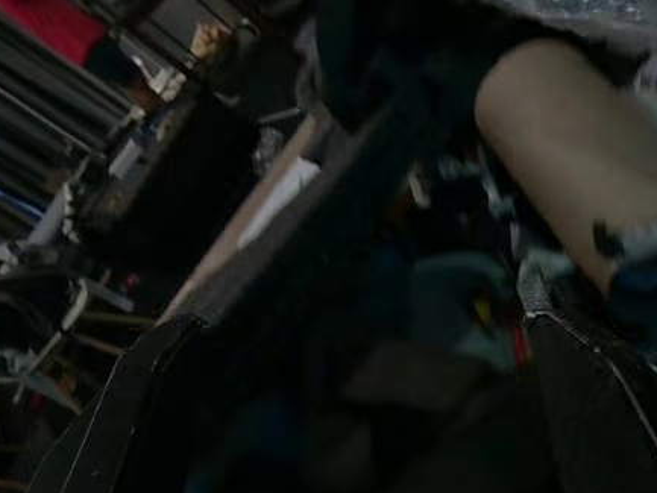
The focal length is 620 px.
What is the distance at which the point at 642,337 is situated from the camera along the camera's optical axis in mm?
171

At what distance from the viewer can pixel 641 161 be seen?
16.0 centimetres

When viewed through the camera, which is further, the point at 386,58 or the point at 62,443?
the point at 386,58

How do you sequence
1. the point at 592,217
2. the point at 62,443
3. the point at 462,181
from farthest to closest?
the point at 462,181 > the point at 592,217 > the point at 62,443

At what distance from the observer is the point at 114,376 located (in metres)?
0.08

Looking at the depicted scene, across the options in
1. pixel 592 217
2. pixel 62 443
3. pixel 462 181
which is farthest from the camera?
pixel 462 181

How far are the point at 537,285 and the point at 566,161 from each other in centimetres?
3.7

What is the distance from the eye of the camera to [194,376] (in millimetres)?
93

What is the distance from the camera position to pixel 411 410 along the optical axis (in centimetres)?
19.2

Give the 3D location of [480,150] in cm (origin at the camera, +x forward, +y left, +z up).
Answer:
(22.2, -5.5, 3.5)

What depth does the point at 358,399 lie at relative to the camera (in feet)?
0.65

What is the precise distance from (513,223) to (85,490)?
164 millimetres

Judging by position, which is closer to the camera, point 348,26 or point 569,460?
point 569,460

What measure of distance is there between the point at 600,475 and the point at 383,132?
0.537ft

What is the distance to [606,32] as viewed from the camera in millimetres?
154

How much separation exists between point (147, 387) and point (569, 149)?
5.31 inches

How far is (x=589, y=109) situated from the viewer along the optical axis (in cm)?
17.7

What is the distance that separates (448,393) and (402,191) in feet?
0.25

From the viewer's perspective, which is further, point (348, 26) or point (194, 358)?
point (348, 26)

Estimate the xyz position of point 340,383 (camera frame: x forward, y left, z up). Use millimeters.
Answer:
(203, -4, -45)

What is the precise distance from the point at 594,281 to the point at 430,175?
80 millimetres

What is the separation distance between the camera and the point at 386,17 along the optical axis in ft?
0.78

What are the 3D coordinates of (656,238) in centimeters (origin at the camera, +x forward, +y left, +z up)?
(14.9, -8.0, 0.2)
